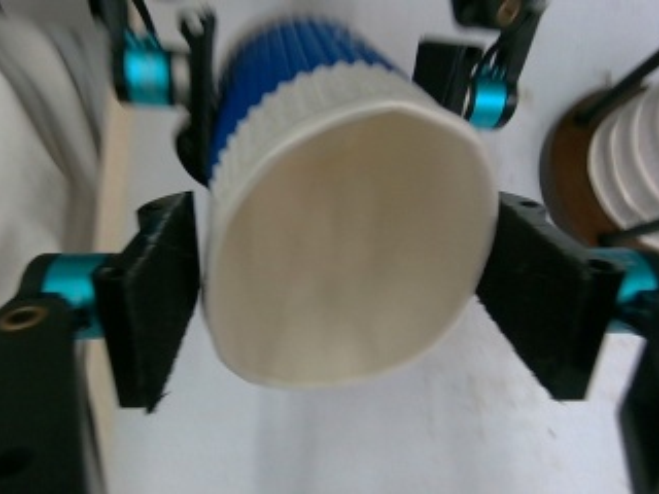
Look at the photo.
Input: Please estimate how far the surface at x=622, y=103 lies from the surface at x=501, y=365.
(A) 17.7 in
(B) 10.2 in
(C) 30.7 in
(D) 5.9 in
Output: (D)
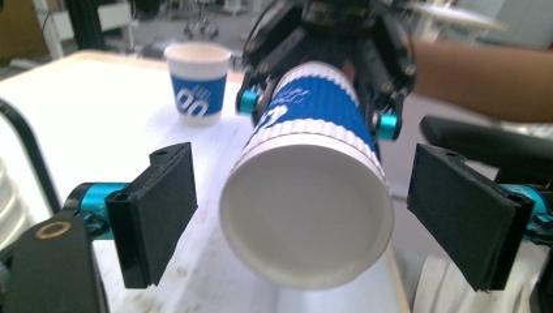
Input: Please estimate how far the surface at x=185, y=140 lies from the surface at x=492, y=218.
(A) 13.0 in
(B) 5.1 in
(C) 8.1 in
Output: (A)
